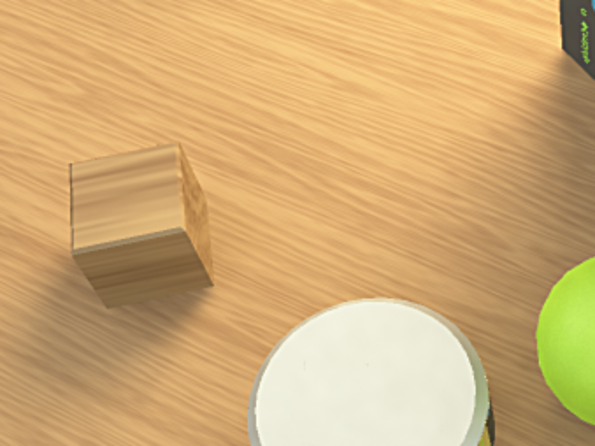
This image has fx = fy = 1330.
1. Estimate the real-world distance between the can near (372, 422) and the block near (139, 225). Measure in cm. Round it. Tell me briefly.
~12 centimetres
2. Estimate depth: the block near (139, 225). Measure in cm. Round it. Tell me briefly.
I'd say 51 centimetres.
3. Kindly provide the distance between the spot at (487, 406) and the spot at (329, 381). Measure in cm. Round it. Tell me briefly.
Straight line: 6 centimetres.
